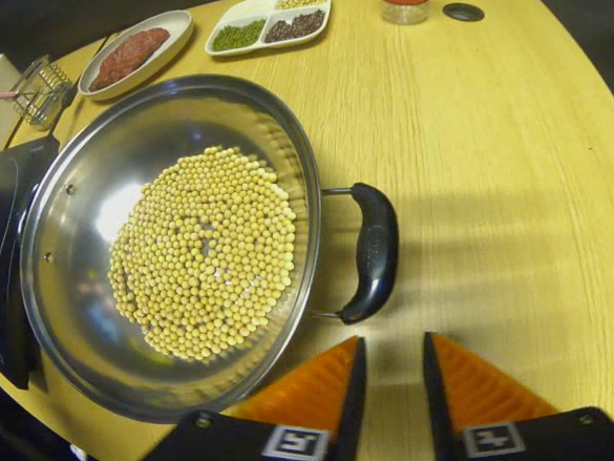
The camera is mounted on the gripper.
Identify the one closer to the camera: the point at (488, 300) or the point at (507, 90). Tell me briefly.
Closer: the point at (488, 300)

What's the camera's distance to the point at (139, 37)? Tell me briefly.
Maybe 0.393 metres.

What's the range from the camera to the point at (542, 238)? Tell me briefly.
It's 0.195 metres away.

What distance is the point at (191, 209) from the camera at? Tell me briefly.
Looks like 0.258 metres.

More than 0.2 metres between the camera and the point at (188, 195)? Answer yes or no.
Yes.

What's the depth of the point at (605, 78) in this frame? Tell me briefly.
About 0.378 metres.

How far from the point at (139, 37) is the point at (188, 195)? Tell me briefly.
It's about 0.367 metres.

